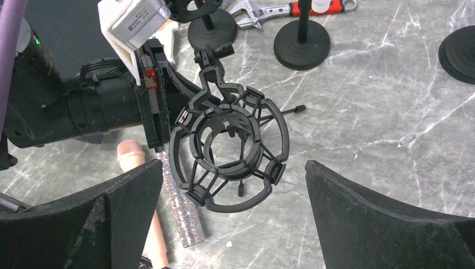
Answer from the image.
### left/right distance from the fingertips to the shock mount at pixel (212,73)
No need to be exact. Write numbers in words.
left: two centimetres

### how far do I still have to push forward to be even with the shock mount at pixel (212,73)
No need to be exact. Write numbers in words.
nine centimetres

